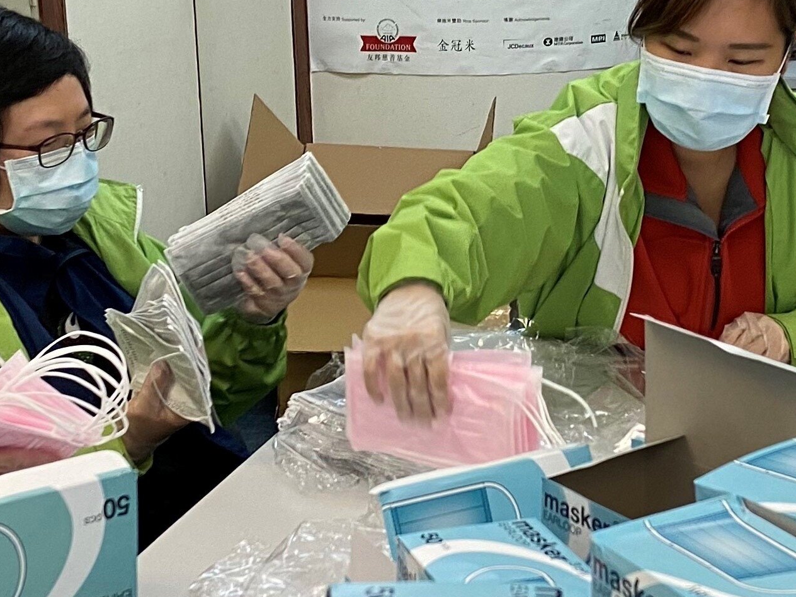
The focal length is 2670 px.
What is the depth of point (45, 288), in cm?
242.6
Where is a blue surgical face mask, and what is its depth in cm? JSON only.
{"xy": [701, 102], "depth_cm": 246.5}
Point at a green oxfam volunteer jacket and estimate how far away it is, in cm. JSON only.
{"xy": [594, 214], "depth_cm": 251.4}
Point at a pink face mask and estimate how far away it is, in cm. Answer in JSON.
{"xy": [470, 419], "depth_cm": 215.4}
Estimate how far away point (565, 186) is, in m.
2.489
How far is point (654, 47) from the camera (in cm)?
250.1
